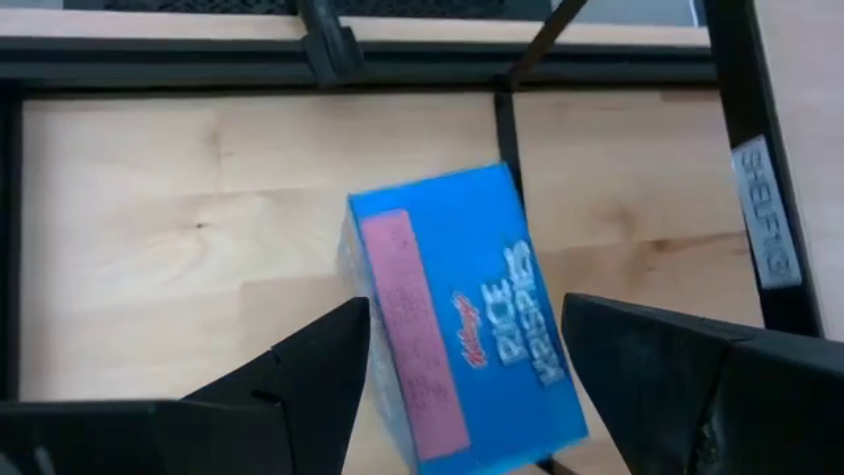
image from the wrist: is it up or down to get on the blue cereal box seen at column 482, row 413 down
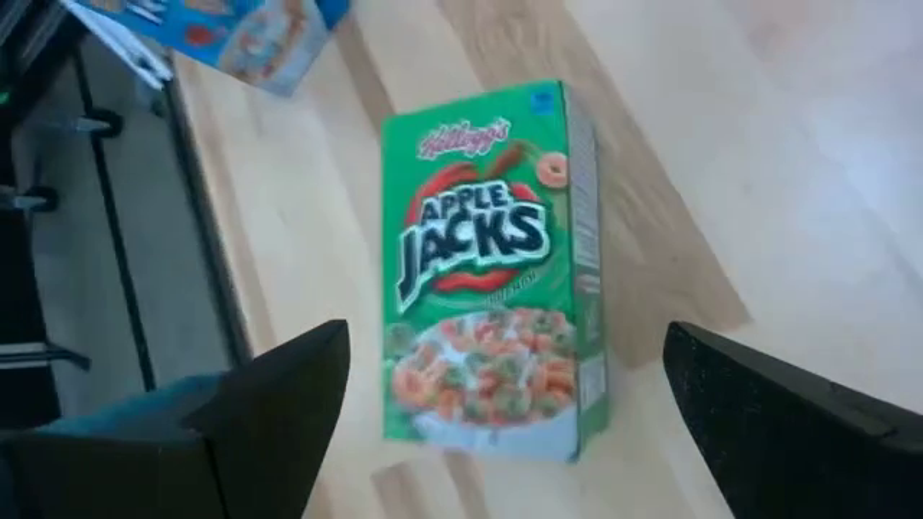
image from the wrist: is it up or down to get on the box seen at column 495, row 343 down
